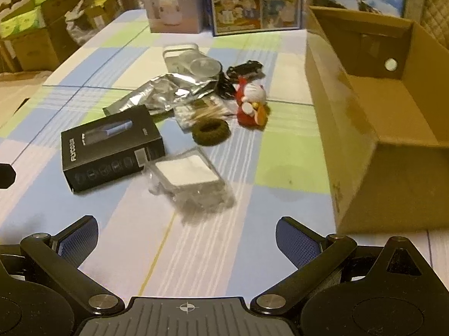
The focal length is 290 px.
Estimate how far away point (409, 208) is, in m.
0.209
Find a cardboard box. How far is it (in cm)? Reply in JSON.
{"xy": [420, 182], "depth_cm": 18.5}
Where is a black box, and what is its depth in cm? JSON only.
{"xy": [111, 147], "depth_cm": 33.2}
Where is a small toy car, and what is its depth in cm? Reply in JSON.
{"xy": [249, 70], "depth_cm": 47.1}
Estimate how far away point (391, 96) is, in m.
0.404
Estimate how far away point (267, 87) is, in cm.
46.0
